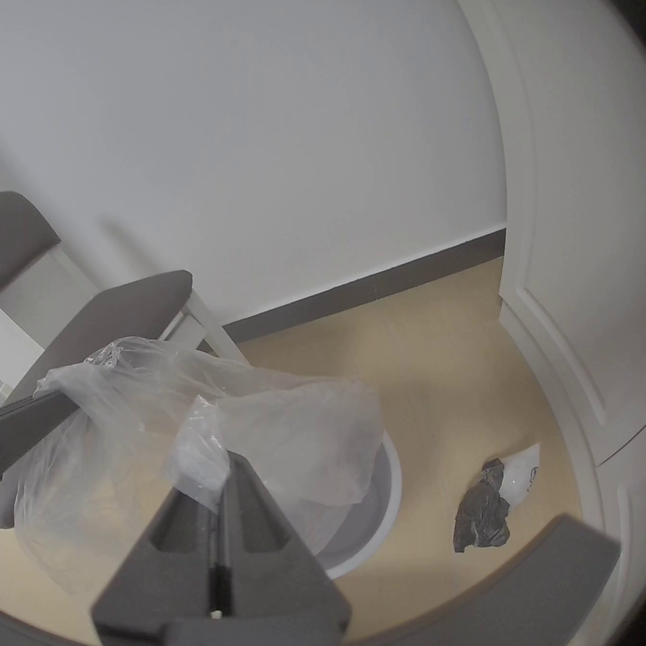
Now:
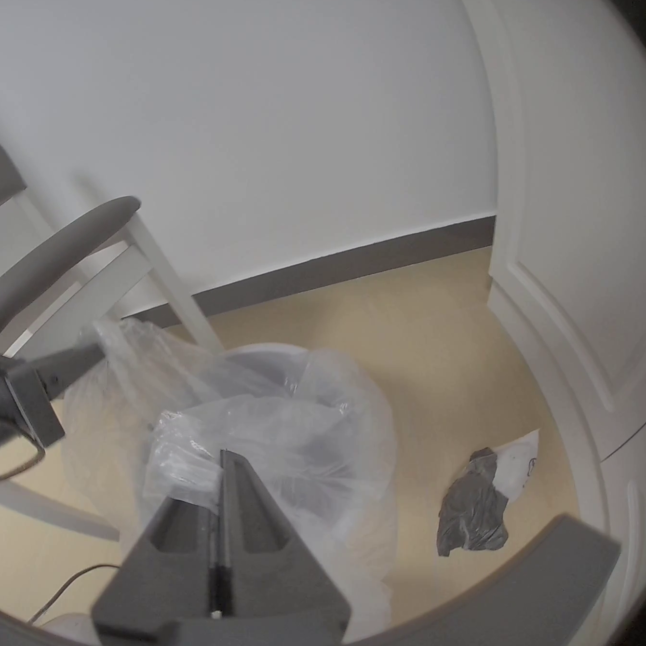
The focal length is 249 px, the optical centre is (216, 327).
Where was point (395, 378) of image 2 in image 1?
[415, 398]
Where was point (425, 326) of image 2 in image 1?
[442, 346]
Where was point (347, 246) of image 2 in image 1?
[365, 272]
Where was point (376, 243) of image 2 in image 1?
[392, 267]
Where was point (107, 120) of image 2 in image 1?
[131, 170]
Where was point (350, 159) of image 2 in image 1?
[365, 194]
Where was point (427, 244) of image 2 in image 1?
[440, 263]
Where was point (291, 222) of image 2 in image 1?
[312, 255]
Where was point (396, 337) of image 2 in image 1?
[415, 359]
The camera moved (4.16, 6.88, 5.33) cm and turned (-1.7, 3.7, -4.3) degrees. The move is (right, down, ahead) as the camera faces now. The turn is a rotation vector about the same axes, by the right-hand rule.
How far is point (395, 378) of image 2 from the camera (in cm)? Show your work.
Same point in image 1: (415, 398)
Lens distortion: too large to triangulate
Depth ≈ 39.4 cm
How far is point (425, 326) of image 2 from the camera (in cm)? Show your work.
Same point in image 1: (442, 346)
Lens distortion: too large to triangulate
Depth ≈ 42.6 cm
